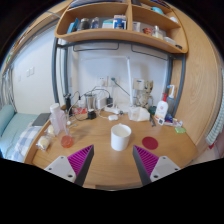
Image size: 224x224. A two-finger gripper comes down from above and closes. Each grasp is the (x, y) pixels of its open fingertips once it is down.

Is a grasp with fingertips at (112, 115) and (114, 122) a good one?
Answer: Yes

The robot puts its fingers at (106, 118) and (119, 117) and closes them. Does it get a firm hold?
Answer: Yes

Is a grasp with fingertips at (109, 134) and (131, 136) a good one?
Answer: Yes

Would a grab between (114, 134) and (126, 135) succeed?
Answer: No

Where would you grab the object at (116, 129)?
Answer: [[109, 134], [131, 137]]

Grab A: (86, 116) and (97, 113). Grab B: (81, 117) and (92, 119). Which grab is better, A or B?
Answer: A

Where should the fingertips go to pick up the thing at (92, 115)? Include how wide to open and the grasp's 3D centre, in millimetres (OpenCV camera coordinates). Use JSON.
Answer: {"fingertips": [[85, 116], [97, 112]], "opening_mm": 89, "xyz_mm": [-128, 18, 535]}

